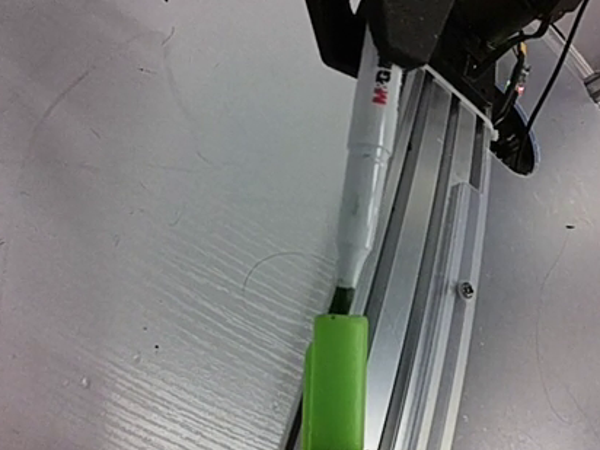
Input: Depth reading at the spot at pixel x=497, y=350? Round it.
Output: Roughly 30 centimetres
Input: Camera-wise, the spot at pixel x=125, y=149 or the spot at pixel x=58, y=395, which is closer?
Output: The spot at pixel x=58, y=395
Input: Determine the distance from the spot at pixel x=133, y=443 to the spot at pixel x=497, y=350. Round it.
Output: Roughly 23 centimetres
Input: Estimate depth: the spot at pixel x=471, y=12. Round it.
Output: Roughly 41 centimetres
